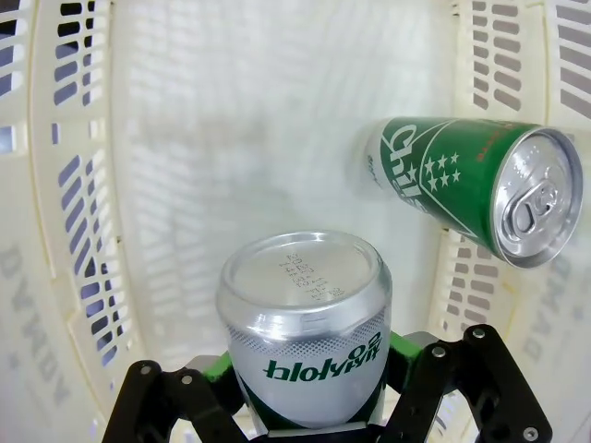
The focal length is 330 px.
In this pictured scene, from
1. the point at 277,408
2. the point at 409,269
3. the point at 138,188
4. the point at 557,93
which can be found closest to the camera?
the point at 277,408

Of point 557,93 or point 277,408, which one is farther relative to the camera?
point 557,93

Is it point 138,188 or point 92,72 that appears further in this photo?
point 138,188

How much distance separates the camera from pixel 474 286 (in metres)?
0.200

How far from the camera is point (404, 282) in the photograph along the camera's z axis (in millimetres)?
250

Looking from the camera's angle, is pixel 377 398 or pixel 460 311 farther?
pixel 460 311

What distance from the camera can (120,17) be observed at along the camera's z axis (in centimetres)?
16.7

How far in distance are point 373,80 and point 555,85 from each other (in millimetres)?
116

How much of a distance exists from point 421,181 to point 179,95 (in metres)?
0.151

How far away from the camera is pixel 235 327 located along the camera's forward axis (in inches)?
3.64

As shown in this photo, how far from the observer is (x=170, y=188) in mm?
208

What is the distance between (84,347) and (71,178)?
0.088 meters

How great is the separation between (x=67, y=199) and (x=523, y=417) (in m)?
0.200

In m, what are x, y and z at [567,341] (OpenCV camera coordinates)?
(0.130, 0.055, 0.116)

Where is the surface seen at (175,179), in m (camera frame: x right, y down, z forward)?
(-0.078, -0.031, 0.206)

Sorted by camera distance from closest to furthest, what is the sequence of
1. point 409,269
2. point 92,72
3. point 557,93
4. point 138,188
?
point 557,93 → point 92,72 → point 138,188 → point 409,269

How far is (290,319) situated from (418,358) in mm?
47

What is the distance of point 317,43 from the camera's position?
19.0 cm

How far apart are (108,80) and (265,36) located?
105 millimetres

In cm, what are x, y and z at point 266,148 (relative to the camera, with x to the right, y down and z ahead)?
(-1.9, -5.0, 20.8)

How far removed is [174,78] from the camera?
0.187 meters

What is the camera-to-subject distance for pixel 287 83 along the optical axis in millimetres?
197

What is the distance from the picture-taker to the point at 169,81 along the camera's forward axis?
0.187 metres
